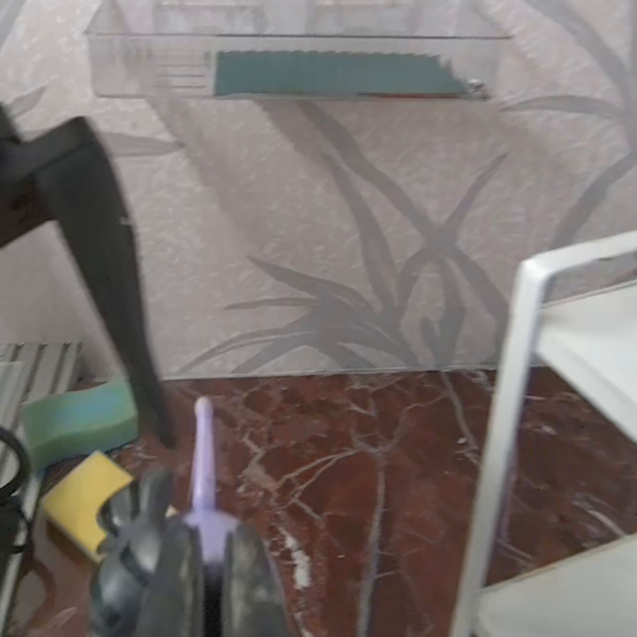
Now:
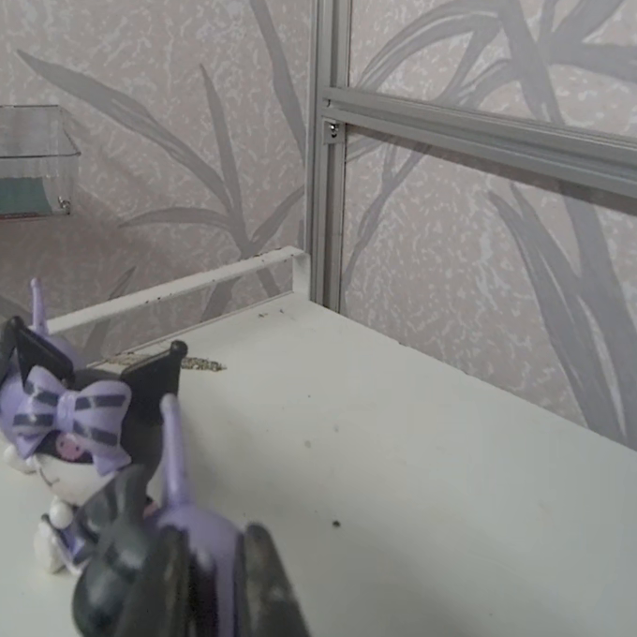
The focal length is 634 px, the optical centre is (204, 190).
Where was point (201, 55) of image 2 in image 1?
out of view
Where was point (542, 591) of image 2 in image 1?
out of view
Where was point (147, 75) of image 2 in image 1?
out of view
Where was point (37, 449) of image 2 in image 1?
out of view
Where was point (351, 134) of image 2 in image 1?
out of view
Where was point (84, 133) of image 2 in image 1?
[483, 10]
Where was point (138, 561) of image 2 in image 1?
on the gripper
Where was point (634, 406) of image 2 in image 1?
out of view
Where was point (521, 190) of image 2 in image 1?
out of view
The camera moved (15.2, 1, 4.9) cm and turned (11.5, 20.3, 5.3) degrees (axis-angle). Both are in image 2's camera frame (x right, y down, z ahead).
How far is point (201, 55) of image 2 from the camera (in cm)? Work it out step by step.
Same point in image 1: out of view, so can't triangulate
Estimated depth ≈ 68.1 cm
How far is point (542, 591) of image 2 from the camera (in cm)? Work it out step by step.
Same point in image 1: out of view, so can't triangulate
Estimated depth ≈ 16.2 cm
